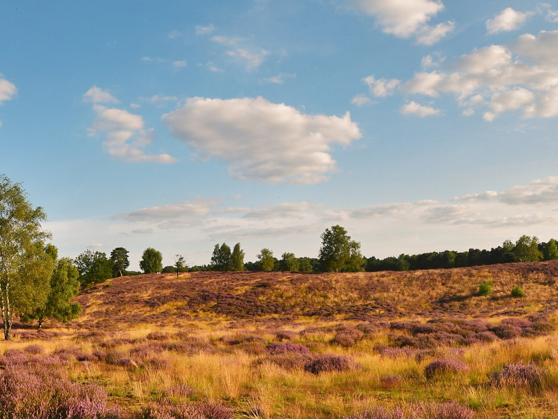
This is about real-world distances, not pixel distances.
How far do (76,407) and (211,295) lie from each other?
4905 centimetres

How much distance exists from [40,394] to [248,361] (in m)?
8.03

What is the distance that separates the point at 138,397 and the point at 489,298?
43.3 m

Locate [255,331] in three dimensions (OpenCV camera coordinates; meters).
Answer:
(-1.11, 7.20, 31.04)

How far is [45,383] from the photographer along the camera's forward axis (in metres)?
9.83

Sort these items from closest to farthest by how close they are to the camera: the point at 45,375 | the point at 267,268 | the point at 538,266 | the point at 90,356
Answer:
the point at 45,375 < the point at 90,356 < the point at 538,266 < the point at 267,268

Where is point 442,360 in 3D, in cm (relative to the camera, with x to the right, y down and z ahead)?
(424, 388, 1290)

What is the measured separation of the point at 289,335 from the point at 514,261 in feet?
177

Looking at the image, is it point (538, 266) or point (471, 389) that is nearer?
point (471, 389)

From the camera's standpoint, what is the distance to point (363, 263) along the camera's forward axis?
72.5 metres

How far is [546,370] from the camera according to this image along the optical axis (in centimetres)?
1030

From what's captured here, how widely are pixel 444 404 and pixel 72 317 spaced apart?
45.3m

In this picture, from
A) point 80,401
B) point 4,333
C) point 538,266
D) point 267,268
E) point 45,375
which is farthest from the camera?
point 267,268

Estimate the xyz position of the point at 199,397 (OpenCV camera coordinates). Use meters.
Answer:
(-1.45, 3.70, 10.52)

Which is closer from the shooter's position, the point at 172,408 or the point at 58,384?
the point at 172,408

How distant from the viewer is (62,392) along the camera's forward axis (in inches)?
344

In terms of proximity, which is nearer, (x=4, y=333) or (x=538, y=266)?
(x=4, y=333)

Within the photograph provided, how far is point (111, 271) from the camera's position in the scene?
78872mm

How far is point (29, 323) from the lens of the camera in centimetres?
5032

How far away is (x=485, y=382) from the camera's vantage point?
10.6 meters

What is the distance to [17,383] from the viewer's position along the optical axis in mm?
9007

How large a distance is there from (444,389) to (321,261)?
62.8 m

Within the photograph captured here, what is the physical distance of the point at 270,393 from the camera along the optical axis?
10744mm
